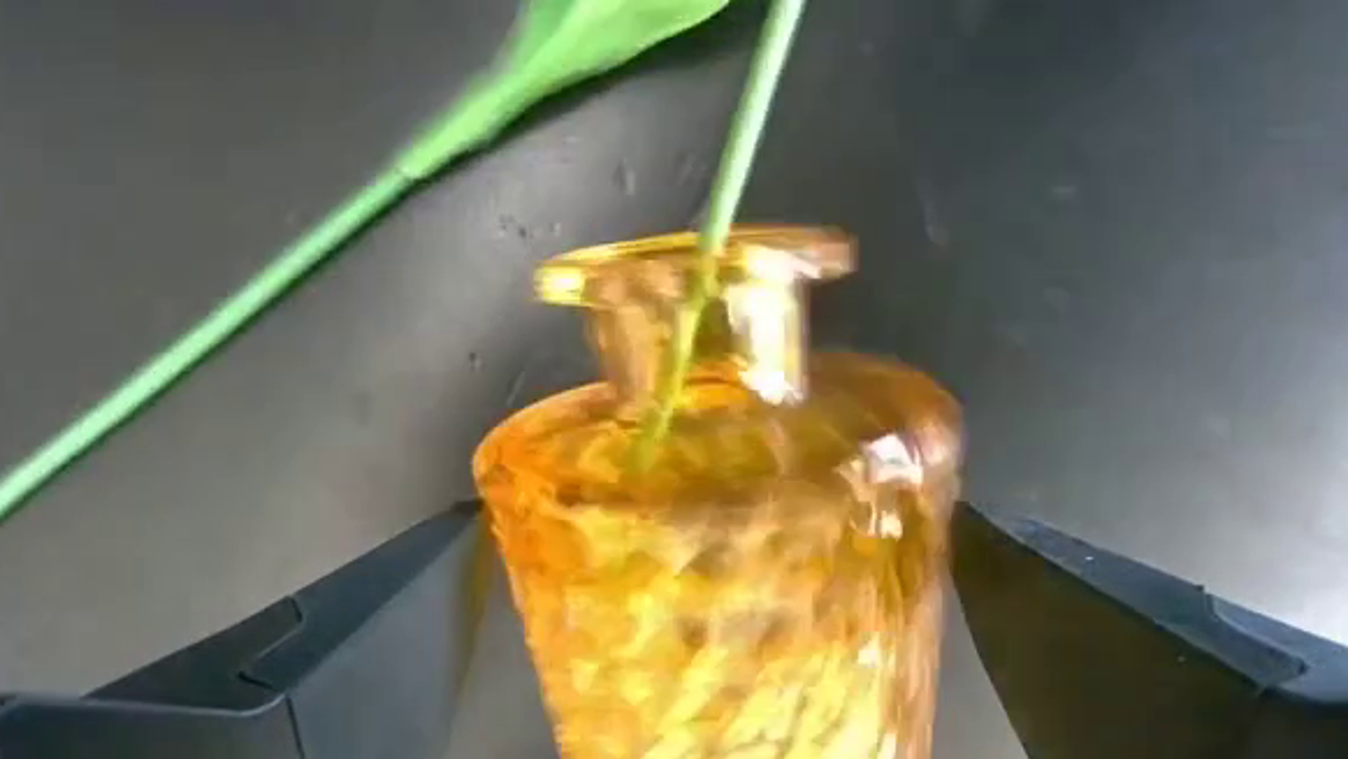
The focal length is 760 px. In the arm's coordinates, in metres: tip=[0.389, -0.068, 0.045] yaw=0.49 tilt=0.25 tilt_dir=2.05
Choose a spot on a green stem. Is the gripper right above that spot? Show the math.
Green stem: pixel (778, 33)
Where the gripper would land: (741, 539)
Error right in the picture ~ 0.011 m
Error up in the picture ~ 0.086 m
Picture right, in the arm's axes = (cos(yaw), sin(yaw)) = (cos(0.49), sin(0.49)) = (0.882, 0.471)
Picture up, in the arm's axes = (-sin(yaw), cos(yaw)) = (-0.471, 0.882)
Move = error right * picture right + error up * picture up = 0.011 * (0.882, 0.471) + 0.086 * (-0.471, 0.882) = (-0.031, 0.081) m
Goal = tip + move = (0.389, -0.068) + (-0.031, 0.081) = (0.358, 0.013) m
Distance to move = sqrt((-0.031)**2 + 0.081**2) = 0.087 m
Lined up (within 0.02 m)? 0.087 >= 0.02, so no
